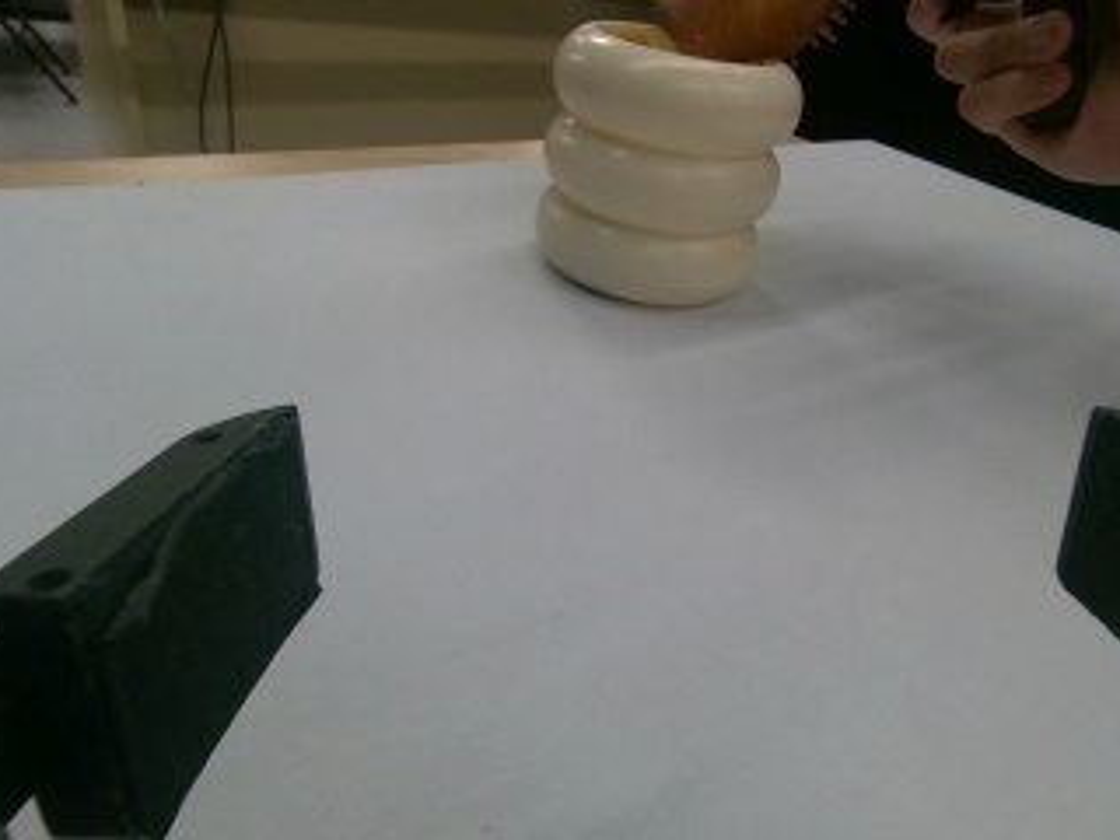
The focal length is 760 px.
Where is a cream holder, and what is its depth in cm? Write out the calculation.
Pixel: (673, 120)
Opposite edges: (615, 296), (686, 58)
Size in the image = sqrt((686 - 615)^2 + (296 - 58)^2) = 248 px
Actual size: about 9.5 cm
Distance from the camera = focal length * actual size / size in the image = 760 * 9.5 / 248 = 29.1 cm
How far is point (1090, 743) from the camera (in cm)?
17.4
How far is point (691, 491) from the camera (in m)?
0.228
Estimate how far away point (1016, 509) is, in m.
0.248
